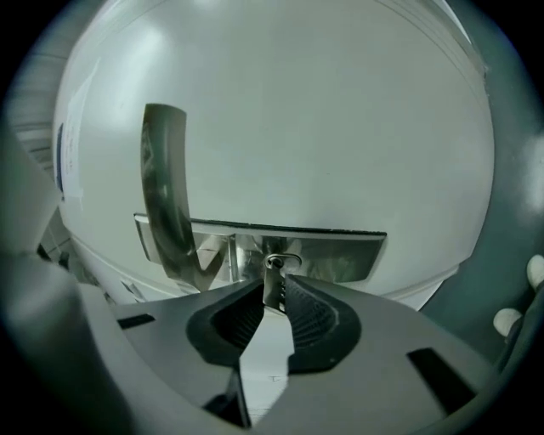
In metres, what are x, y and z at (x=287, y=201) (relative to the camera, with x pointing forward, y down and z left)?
(0.131, -0.014, -0.015)

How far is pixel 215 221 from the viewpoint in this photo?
5.38 inches

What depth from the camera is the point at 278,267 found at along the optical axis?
14.5 cm

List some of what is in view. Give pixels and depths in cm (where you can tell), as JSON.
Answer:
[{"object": "key", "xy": [274, 285]}, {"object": "steel lock plate", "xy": [340, 251], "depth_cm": 14.5}, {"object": "lever handle", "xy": [166, 204]}]

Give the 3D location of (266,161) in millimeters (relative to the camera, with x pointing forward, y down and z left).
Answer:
(118, -52, 7)

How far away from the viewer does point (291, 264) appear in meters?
0.15

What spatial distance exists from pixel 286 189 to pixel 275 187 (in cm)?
1.0

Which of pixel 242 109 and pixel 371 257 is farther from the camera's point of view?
pixel 371 257

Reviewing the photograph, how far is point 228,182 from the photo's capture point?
0.12m

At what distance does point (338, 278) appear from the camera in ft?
0.53

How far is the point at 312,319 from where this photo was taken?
7.0cm

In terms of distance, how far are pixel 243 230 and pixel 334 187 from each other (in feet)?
0.35

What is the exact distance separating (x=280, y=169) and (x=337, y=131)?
7.0 centimetres

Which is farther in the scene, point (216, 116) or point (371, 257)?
point (371, 257)

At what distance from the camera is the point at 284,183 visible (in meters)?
0.12

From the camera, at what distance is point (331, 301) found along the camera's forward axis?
0.202 feet

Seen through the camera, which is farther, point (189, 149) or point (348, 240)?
point (348, 240)

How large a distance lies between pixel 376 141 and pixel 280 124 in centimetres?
10.7
